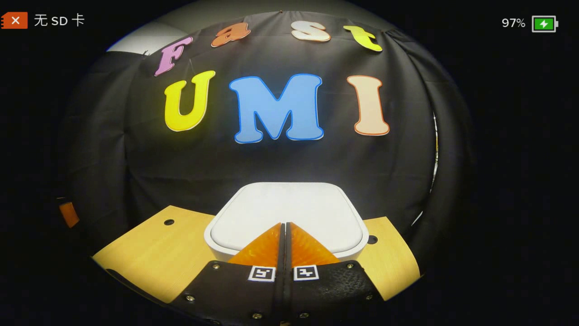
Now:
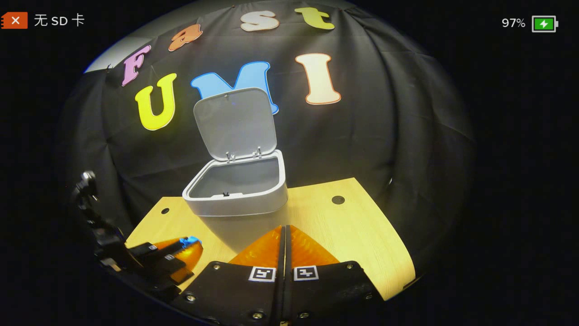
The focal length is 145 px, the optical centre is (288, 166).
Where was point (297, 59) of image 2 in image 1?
[349, 79]
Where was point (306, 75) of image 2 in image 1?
[358, 100]
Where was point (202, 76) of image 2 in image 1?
[244, 79]
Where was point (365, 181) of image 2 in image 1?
[396, 220]
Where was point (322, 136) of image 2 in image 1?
[364, 169]
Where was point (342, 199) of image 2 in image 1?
[374, 239]
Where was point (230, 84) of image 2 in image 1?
[274, 94]
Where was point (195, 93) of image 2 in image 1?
[233, 97]
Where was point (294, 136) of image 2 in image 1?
[335, 166]
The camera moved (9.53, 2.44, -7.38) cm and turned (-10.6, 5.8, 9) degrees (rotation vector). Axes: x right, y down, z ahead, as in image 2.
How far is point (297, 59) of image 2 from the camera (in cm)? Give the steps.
In image 1: (349, 79)
Lens distortion: too large to triangulate
Depth ~ 45.5 cm
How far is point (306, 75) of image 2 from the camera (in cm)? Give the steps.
In image 1: (358, 100)
Lens distortion: too large to triangulate
Depth ~ 50.1 cm
